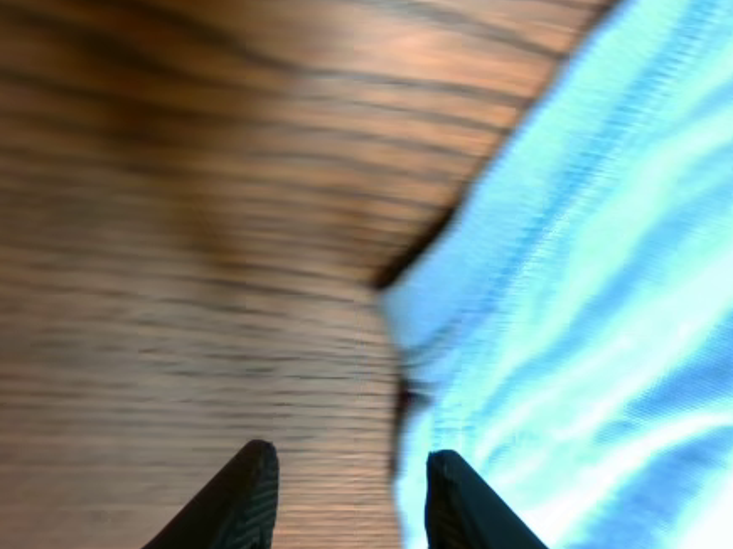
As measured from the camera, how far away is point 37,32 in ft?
0.28

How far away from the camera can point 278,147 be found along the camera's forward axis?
0.10 m

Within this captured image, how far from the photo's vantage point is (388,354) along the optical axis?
4.95 inches

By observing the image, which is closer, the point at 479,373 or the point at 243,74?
the point at 243,74

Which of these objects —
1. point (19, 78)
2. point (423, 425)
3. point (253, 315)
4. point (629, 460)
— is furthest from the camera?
point (629, 460)

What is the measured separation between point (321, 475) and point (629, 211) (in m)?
0.10

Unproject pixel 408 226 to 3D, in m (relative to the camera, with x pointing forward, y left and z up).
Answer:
(0.112, -0.008, 0.010)

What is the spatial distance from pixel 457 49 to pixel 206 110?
45 millimetres

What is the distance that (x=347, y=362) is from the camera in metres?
0.12

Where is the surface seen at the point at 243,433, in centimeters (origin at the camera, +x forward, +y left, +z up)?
(12.8, 2.9, -3.8)

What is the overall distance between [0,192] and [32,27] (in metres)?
0.03

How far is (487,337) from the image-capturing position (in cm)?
12.9

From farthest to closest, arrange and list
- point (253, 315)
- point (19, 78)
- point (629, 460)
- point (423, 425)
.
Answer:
point (629, 460) → point (423, 425) → point (253, 315) → point (19, 78)

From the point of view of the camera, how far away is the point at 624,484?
16.3 cm

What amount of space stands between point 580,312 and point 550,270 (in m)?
0.01

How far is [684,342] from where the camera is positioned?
14.1 cm

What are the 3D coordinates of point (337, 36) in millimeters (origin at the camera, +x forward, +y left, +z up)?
(93, 5, 40)

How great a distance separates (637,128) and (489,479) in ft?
0.32

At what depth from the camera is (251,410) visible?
4.95 inches

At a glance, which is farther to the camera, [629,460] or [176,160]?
[629,460]

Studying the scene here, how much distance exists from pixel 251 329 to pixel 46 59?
0.06 metres

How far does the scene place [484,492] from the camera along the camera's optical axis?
74mm

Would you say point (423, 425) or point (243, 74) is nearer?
point (243, 74)
